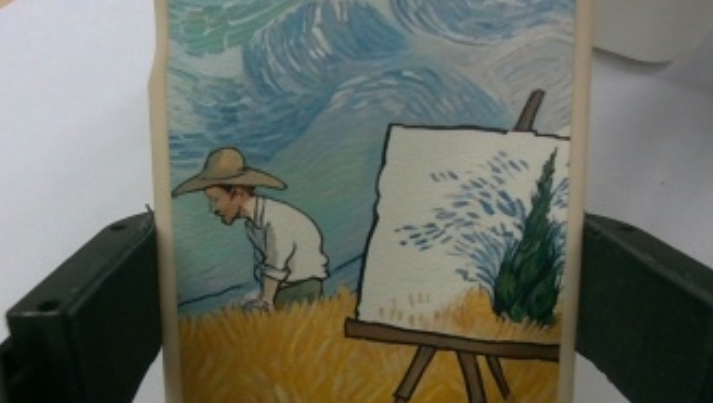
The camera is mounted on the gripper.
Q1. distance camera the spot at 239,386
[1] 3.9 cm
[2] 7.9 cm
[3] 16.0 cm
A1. 2

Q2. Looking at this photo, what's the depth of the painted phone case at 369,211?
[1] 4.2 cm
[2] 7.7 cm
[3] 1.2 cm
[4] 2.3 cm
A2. 2

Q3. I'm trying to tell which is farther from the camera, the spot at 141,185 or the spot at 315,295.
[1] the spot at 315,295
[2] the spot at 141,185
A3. 2

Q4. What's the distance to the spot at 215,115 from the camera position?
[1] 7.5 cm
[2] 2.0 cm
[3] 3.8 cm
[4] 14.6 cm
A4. 1

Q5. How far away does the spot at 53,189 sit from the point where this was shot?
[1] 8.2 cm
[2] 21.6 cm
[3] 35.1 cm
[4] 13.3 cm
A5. 2

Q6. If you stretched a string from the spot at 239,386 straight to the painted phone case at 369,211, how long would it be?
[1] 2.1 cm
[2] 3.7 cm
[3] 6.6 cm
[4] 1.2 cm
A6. 2

